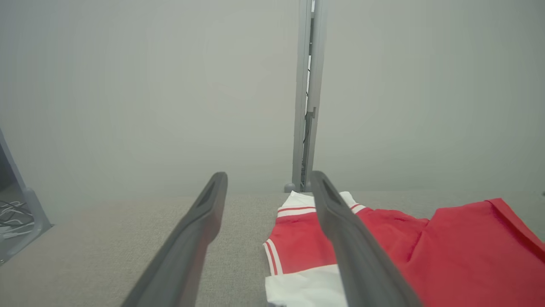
Q: Tell me the distance from the viewpoint to point [75, 240]. (Unit: millimeters) Answer in JSON.
A: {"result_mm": 313}
Q: Say the depth of point [417, 204]. (Unit: millimeters) Answer in JSON.
A: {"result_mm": 398}
Q: how far apart point [226, 95] and point [59, 75]
(Unit: millimeters) Answer in JSON.
A: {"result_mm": 490}
Q: At what distance from the camera does point [59, 75] appear? (Unit: millimeters) Answer in JSON.
A: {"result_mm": 576}
Q: Is point [250, 22] set back farther from the camera than point [349, 226]? Answer in JSON.
A: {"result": true}
Q: Tell me the distance between the camera and point [226, 95]. (Unit: millimeters) Answer in JSON.
A: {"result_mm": 615}
Q: Distance of point [310, 87] from the lens? (Unit: millimeters) Answer in JSON.
A: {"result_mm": 625}
